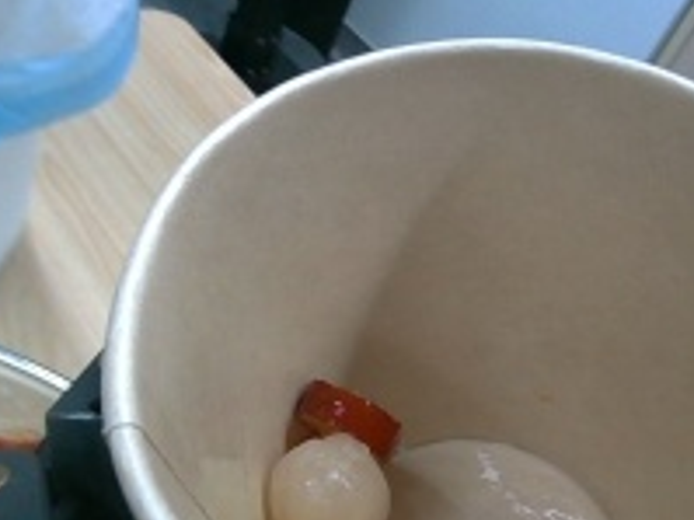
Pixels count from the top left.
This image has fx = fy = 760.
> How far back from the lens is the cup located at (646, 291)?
4.2 inches
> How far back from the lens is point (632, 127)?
3.7 inches
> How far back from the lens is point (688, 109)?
3.5 inches
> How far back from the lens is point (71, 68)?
11.0 inches
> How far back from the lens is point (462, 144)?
4.2 inches
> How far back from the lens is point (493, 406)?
5.9 inches
